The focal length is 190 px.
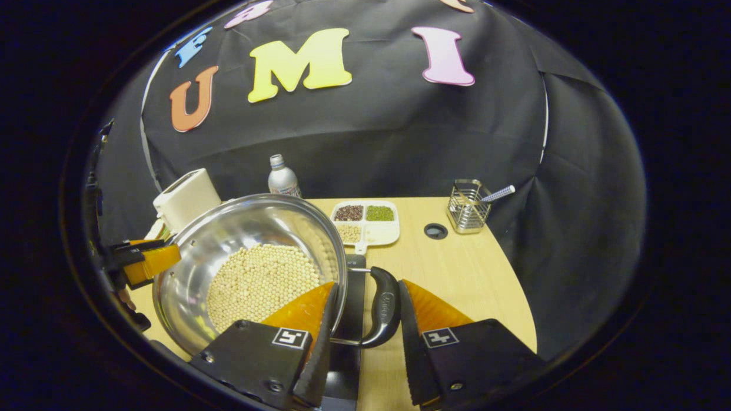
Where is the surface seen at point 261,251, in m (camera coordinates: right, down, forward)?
(-0.150, 0.074, 0.238)

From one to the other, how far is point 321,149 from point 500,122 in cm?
62.4

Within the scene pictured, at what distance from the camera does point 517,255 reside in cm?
64.1

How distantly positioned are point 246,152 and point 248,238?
49.5 cm

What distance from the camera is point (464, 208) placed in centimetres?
35.8

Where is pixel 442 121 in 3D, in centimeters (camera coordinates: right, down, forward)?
(23.8, -29.8, 50.2)

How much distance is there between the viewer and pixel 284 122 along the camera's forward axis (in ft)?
1.713

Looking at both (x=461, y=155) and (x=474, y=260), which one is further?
(x=461, y=155)

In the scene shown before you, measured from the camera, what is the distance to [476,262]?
30.9 centimetres

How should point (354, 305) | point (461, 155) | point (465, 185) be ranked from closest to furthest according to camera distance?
point (354, 305), point (465, 185), point (461, 155)

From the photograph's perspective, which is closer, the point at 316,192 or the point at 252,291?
the point at 252,291

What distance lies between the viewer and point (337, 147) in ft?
1.897

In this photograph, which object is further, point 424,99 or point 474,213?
point 424,99

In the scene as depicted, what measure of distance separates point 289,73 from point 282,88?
0.064 m

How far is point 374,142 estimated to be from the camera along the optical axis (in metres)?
0.564

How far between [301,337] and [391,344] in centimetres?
20.7

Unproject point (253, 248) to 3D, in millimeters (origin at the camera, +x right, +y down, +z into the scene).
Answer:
(-166, 72, 241)

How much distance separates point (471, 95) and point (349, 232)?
59.2 centimetres

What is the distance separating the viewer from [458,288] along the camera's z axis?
0.269m

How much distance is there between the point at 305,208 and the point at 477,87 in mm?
637

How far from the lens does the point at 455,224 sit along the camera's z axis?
0.392 m

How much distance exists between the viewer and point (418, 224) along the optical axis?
0.429 meters

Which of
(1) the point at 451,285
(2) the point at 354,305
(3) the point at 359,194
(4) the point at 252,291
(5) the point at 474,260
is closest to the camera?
(4) the point at 252,291
